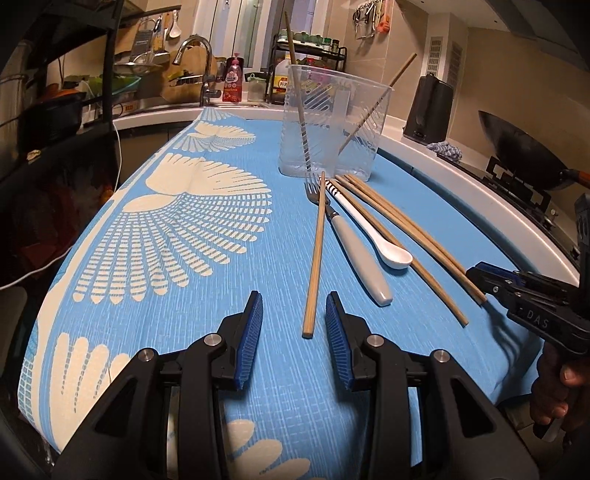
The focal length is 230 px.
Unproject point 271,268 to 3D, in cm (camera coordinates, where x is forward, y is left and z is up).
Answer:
(15.7, 1.6, -2.0)

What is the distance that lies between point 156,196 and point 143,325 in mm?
147

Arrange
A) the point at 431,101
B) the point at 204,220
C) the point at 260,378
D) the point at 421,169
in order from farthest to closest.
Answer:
the point at 431,101 → the point at 421,169 → the point at 204,220 → the point at 260,378

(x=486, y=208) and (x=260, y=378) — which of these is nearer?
(x=260, y=378)

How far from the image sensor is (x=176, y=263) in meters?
0.142

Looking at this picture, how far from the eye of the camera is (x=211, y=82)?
87.8 centimetres

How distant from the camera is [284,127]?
10.75 inches

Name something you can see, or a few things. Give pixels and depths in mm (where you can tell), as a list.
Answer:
- white ceramic spoon [372,233]: 199 mm
- fork [346,236]: 184 mm
- clear plastic cup [332,126]
- single wooden chopstick [315,259]: 167 mm

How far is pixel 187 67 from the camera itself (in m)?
0.751

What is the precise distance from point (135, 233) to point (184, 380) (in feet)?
0.469

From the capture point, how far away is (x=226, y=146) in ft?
1.270

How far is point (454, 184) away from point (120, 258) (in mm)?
470

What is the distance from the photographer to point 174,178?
238 millimetres

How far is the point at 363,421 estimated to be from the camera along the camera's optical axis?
0.077m

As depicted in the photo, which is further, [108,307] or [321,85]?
[321,85]

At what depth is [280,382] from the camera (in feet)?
0.302

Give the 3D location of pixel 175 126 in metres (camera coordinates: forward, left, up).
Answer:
(0.602, 0.394, 0.373)

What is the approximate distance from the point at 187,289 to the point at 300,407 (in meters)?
0.094
